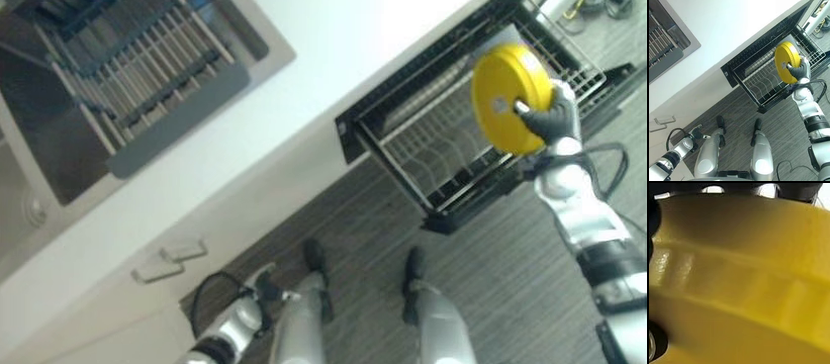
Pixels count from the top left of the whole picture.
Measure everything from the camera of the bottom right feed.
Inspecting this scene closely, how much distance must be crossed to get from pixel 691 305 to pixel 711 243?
0.065ft

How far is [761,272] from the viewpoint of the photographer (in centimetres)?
6.8

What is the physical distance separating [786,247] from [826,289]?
0.01 meters

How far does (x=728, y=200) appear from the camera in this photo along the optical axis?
83 mm

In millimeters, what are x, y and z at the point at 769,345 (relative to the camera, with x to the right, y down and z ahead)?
(9, 21, 77)

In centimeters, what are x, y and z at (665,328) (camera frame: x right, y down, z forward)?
(-3.0, 2.2, 10.5)

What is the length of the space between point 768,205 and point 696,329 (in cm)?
4.9

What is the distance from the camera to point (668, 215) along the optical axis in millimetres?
88

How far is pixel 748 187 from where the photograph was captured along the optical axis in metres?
0.09

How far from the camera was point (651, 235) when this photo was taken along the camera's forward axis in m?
0.07

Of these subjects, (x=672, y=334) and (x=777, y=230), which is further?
(x=672, y=334)

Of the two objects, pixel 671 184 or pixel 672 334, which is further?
pixel 672 334

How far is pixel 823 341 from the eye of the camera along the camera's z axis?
6.3 cm

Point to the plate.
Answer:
[816, 321]

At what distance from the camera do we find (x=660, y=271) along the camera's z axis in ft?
0.27

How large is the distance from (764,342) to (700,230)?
3.8 centimetres

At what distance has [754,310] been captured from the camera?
6.7cm
